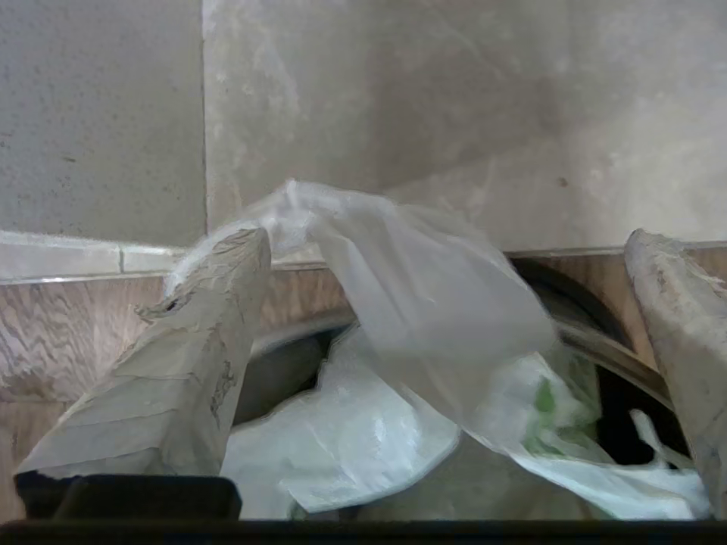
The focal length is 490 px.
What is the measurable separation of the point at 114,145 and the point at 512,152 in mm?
315

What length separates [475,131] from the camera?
416mm

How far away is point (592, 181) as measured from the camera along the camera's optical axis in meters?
0.385

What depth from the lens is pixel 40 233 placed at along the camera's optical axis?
13.00 inches

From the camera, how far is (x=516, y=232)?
1.324ft

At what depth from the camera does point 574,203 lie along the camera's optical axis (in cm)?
38.9

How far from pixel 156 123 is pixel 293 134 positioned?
0.381ft

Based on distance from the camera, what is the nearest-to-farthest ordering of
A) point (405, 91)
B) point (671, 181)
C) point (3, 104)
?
point (3, 104) → point (671, 181) → point (405, 91)

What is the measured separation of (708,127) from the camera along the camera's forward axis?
35.9 cm

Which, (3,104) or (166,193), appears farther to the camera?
(166,193)

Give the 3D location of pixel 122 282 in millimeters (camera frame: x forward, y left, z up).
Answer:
(525, 246, -10)

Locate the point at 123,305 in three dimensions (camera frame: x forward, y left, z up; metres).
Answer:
(0.524, 0.244, -0.034)

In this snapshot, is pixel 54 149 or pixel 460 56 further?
pixel 460 56

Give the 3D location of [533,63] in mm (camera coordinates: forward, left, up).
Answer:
(402, -144, 177)

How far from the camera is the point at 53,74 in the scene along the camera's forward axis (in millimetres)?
343

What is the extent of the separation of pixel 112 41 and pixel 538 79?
13.36 inches

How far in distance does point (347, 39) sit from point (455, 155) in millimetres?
152

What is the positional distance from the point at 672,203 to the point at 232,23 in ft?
1.437

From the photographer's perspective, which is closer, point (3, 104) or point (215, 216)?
point (3, 104)

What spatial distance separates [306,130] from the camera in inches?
18.33

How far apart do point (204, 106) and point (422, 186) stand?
0.236 m

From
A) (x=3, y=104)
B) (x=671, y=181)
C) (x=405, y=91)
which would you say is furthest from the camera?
(x=405, y=91)

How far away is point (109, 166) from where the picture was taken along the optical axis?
38.3 centimetres
